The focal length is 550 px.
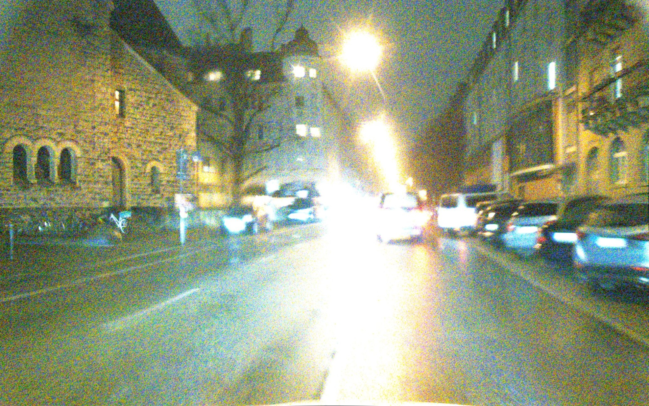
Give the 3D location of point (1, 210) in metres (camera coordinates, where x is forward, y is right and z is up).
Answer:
(22.23, -13.38, -0.41)

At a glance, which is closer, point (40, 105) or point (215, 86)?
point (40, 105)

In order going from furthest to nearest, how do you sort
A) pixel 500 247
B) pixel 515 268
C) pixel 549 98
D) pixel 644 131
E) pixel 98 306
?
1. pixel 549 98
2. pixel 644 131
3. pixel 500 247
4. pixel 515 268
5. pixel 98 306

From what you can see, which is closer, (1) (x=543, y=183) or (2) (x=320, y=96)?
(1) (x=543, y=183)

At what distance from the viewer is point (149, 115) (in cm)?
2998

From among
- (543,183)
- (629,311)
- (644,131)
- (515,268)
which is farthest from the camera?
(543,183)

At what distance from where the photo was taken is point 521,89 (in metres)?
43.5

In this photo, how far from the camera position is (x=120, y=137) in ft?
93.1

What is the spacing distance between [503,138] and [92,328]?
5142 centimetres

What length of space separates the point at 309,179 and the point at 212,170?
12.3 m

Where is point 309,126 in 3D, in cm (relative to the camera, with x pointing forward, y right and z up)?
(6676, -243, 857)

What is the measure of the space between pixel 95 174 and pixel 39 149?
283cm

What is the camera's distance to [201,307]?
26.8 ft

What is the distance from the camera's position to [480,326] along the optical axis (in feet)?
23.5

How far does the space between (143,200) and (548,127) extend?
24568 mm

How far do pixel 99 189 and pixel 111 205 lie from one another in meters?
0.95

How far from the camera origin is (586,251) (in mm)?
8830

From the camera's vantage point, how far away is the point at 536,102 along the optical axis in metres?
35.1

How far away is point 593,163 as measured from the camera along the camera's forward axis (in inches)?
1109

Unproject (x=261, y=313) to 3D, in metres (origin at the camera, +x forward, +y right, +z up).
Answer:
(7.73, -0.97, -1.54)

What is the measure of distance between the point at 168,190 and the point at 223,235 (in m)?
7.85

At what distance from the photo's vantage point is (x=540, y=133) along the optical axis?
35.4 meters

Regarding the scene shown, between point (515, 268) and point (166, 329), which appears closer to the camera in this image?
point (166, 329)
